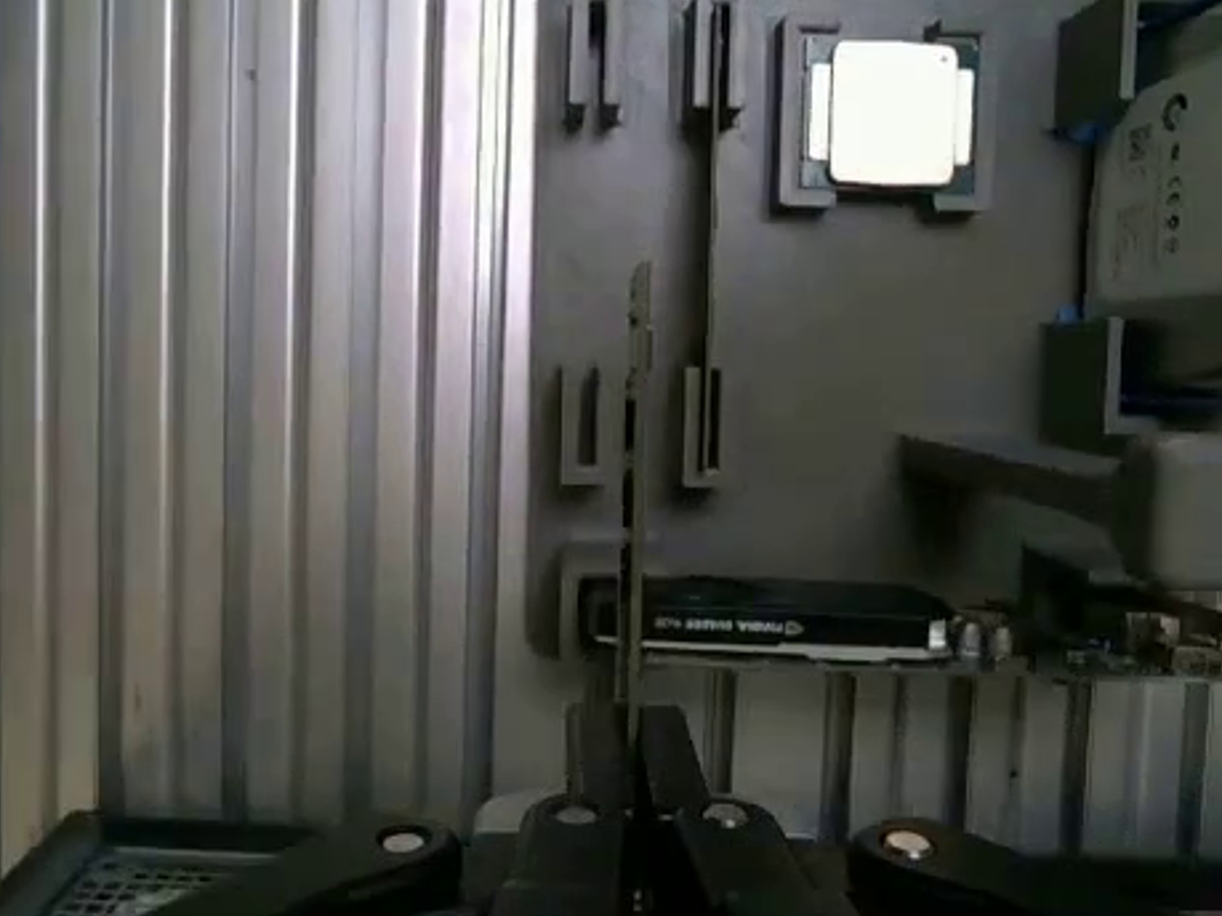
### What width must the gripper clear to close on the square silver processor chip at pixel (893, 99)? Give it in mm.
about 50 mm

